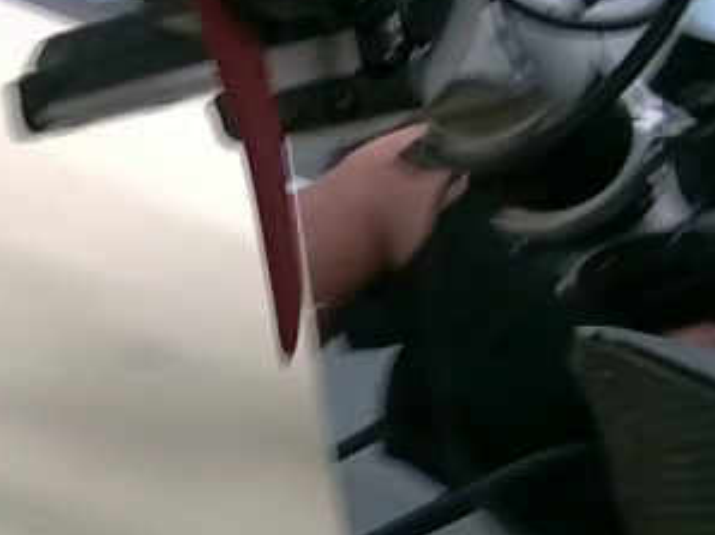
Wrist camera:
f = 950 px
The surface at (380,85) is how far from the camera (centimetres)? Round it.
about 22 centimetres
At what distance from the camera does the surface at (526,238) appear (centimetres)? Round it.
about 36 centimetres
How far off is the surface at (706,154) from whoever took this picture (centimetres)? Round it.
about 35 centimetres
